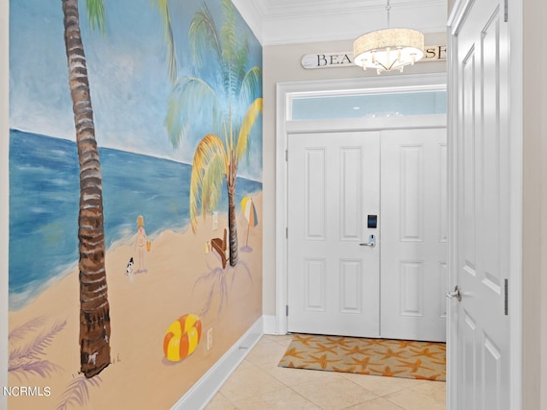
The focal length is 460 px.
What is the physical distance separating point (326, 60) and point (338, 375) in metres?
2.63

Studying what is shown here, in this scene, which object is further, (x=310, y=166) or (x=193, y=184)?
(x=310, y=166)

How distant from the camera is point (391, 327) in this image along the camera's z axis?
13.4ft

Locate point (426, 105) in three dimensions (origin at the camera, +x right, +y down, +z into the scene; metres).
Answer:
(1.32, -0.86, 4.00)

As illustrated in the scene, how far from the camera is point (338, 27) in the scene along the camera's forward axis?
408cm

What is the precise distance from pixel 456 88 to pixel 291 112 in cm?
227

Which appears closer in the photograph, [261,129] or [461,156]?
[461,156]

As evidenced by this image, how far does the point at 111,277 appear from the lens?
73.1 inches

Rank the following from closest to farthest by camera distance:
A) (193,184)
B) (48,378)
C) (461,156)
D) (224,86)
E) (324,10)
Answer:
(48,378)
(461,156)
(193,184)
(224,86)
(324,10)

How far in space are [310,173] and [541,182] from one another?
3162mm

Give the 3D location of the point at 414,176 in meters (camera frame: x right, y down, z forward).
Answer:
(1.22, -0.25, 4.00)

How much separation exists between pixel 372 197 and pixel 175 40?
2.31m

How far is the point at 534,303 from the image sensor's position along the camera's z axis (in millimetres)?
1100

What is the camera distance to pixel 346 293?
4186 millimetres

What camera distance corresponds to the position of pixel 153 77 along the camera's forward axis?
2.18m

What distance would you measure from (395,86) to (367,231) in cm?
129

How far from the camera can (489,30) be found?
1.58 metres

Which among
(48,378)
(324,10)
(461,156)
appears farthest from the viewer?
(324,10)

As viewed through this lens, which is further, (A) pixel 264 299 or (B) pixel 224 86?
(A) pixel 264 299

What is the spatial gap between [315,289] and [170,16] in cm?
272

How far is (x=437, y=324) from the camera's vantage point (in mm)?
4004

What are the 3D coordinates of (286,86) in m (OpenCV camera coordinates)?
(0.12, -1.07, 4.20)

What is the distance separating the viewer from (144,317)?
6.96 feet
